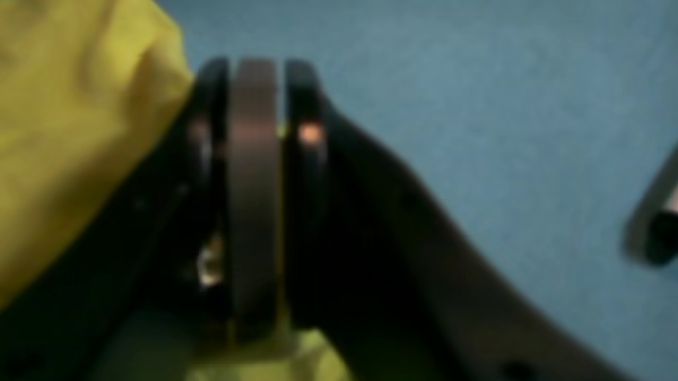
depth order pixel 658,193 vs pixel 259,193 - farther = pixel 658,193
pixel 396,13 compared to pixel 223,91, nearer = pixel 223,91
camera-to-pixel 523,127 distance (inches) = 8
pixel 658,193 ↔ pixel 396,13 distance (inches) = 4
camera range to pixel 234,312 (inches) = 4
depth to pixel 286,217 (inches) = 4
